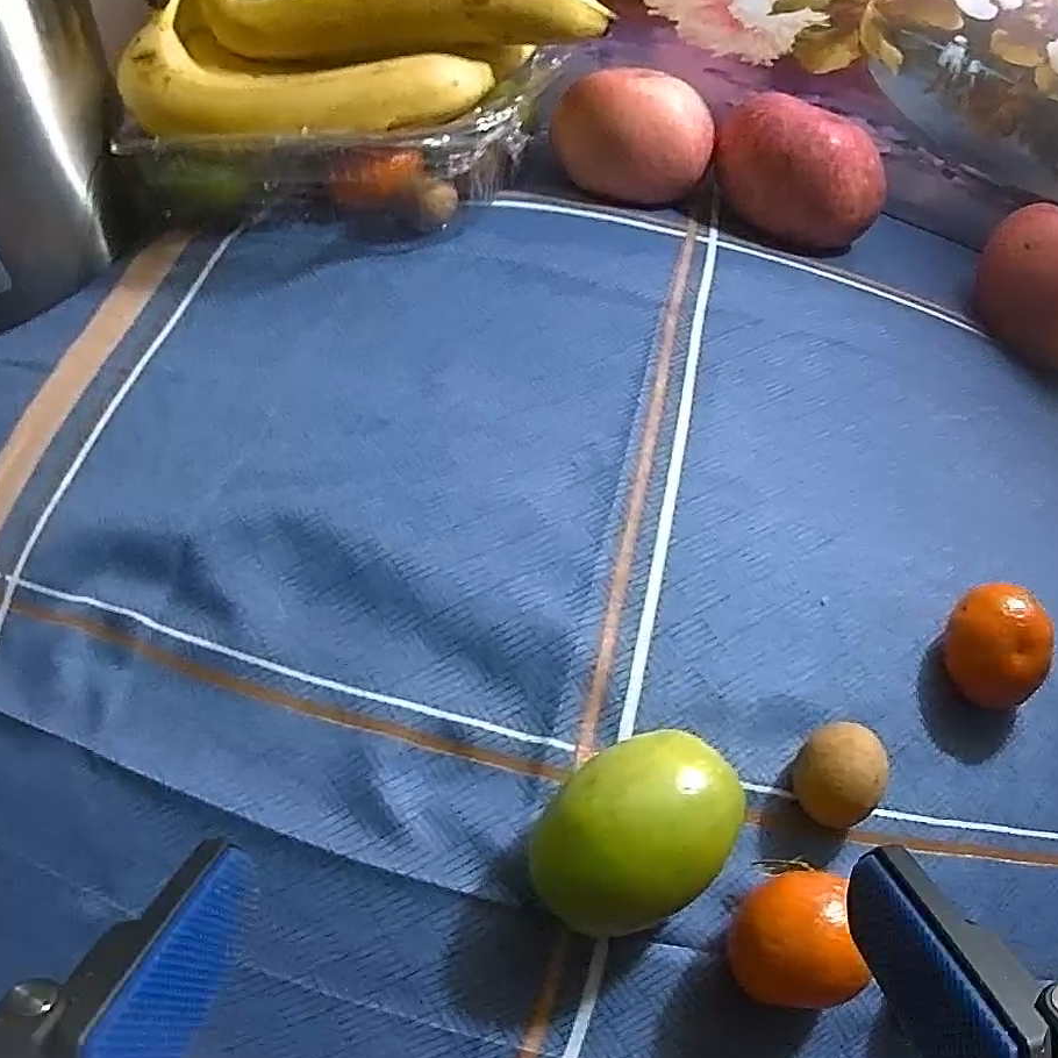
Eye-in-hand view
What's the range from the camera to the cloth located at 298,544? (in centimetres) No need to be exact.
20cm
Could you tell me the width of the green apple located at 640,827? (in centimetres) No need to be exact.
5cm
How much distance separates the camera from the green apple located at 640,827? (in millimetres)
142mm
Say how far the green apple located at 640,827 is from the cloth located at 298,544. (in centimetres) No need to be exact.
13cm
